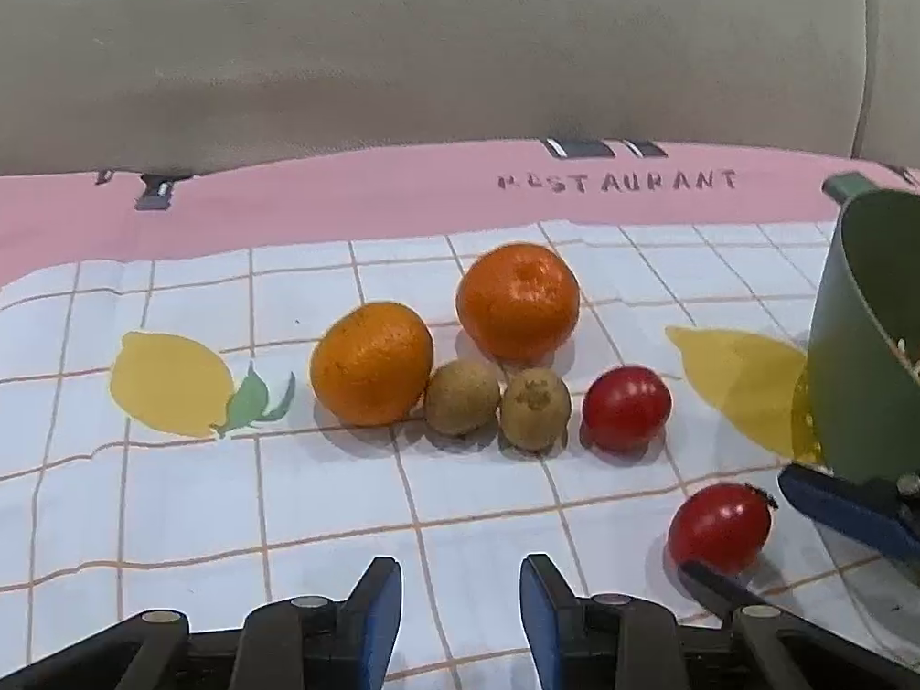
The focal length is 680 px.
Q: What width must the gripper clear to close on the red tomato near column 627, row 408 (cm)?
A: My estimate is 3.3 centimeters.
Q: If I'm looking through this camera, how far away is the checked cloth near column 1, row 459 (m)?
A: 0.223 meters or so.
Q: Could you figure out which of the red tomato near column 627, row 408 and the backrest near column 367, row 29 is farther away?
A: The backrest is more distant.
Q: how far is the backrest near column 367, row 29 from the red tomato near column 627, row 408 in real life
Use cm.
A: 30.8 centimeters or so.
